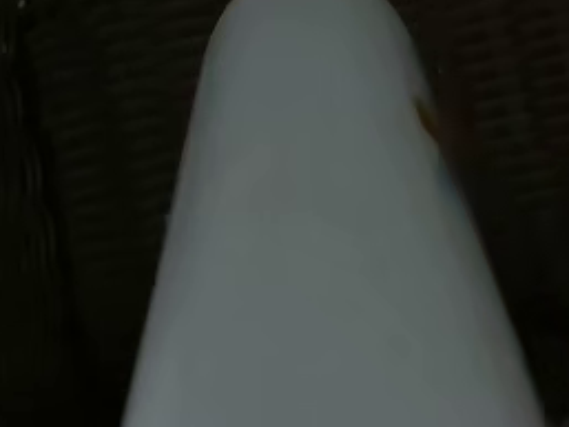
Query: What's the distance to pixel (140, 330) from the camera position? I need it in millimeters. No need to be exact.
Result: around 398 mm
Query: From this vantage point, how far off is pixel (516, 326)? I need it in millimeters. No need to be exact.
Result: around 389 mm
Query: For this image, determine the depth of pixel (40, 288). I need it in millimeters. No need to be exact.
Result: around 386 mm
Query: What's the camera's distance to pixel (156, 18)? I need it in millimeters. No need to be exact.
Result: around 406 mm
